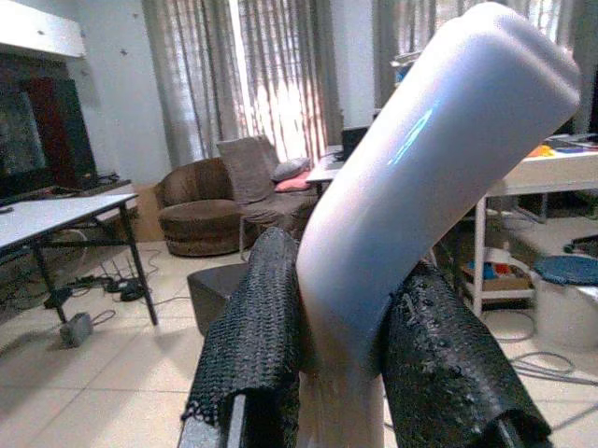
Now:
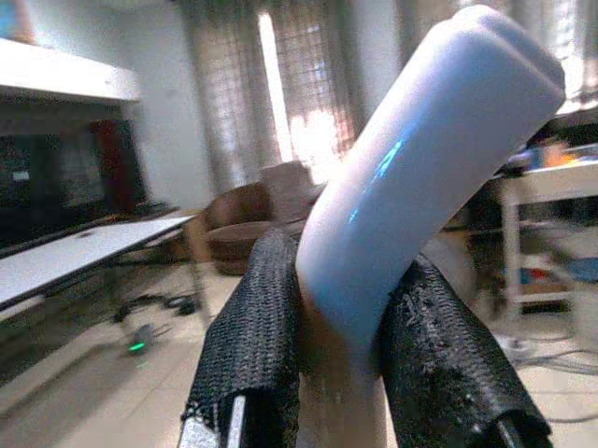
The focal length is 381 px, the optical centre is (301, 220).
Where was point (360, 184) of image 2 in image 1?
moved
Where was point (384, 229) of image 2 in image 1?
moved
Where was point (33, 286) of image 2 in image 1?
out of view
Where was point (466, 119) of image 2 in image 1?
moved
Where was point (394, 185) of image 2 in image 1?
moved
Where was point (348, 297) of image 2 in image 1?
moved
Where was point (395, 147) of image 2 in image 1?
moved
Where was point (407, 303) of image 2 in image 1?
on the gripper
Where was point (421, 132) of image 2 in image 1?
moved
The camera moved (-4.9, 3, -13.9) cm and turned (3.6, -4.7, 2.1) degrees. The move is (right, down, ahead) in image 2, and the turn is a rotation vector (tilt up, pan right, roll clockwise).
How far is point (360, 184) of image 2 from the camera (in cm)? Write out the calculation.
Same point in image 1: it moved, so can't triangulate
Depth ~ 7.0 cm
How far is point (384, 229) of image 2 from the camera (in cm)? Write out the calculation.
Same point in image 1: it moved, so can't triangulate
Depth ~ 6.9 cm
